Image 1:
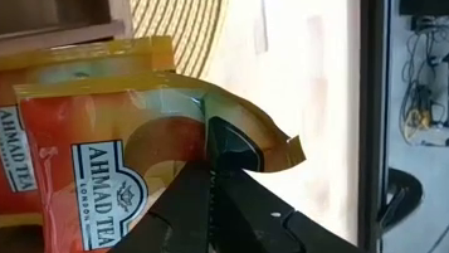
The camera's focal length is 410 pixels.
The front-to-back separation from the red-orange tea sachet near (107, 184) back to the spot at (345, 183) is 28 cm.
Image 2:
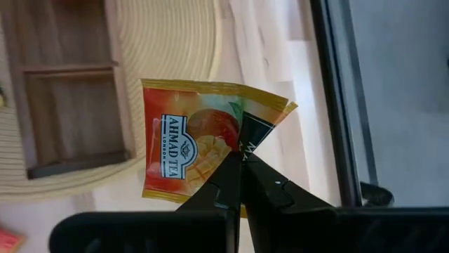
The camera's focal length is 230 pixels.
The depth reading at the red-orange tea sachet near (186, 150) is 11 cm.
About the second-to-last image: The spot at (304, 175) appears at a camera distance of 34 cm.
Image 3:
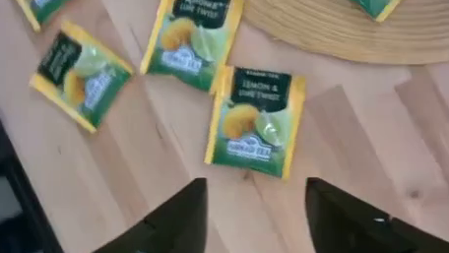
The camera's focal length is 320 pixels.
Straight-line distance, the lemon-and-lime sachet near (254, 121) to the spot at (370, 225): 17 cm.
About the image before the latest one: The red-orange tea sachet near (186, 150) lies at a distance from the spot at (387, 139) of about 194 cm.
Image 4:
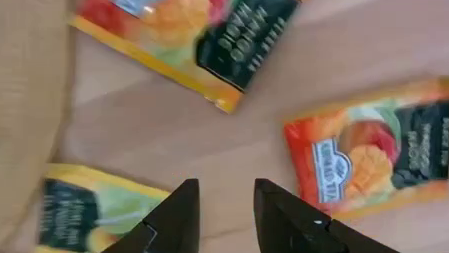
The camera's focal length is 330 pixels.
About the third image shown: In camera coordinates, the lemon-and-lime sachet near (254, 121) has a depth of 24 cm.
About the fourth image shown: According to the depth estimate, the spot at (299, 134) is 15 cm from the camera.
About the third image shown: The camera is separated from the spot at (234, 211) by 25 cm.
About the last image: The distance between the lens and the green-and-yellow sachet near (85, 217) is 16 cm.
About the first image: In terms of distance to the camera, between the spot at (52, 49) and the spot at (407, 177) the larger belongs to the spot at (407, 177).
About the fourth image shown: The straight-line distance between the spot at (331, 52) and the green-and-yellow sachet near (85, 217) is 14 cm.
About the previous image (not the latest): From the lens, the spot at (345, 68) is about 23 cm away.
